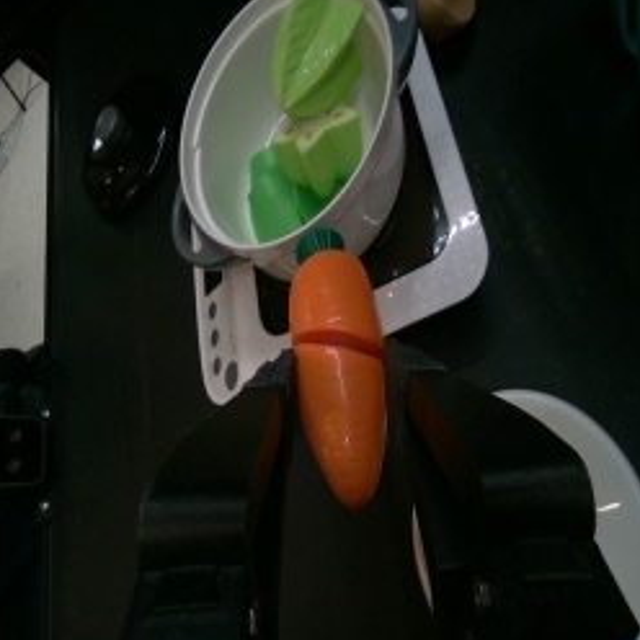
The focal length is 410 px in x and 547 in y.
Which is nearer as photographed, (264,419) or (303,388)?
(264,419)

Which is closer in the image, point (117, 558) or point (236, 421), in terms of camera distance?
point (236, 421)

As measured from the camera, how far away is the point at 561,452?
0.248 ft

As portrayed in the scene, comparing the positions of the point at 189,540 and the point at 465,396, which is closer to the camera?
the point at 189,540

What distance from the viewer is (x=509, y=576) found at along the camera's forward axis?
0.068m

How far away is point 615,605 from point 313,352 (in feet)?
0.293

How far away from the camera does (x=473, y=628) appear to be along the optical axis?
82 mm

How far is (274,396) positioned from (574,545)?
6.9 cm

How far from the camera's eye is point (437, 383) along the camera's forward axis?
4.22 inches

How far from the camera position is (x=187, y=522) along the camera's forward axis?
0.233 feet

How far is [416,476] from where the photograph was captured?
116mm

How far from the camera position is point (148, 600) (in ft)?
0.224

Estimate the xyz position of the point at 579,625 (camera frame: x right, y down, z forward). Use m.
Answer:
(0.041, 0.036, 0.063)

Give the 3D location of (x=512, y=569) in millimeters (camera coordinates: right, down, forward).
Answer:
(33, 32, 69)

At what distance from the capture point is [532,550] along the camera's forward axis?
0.071 metres

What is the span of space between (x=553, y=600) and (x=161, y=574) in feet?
0.217
